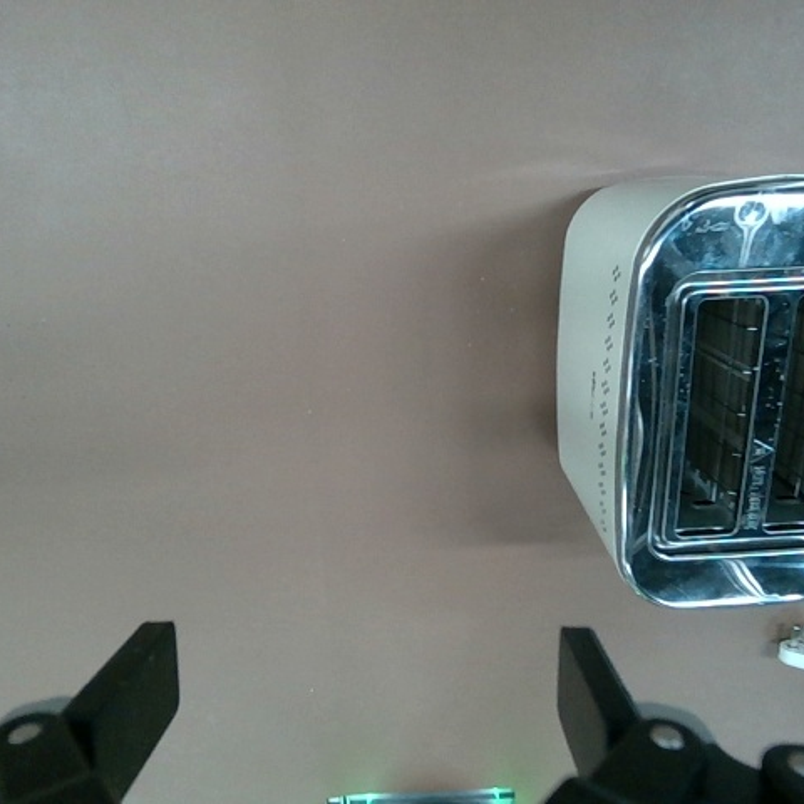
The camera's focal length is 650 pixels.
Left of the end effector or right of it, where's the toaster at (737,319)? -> right
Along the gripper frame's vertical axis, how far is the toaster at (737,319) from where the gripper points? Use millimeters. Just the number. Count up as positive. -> 84
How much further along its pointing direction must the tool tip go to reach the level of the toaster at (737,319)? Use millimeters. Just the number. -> 195
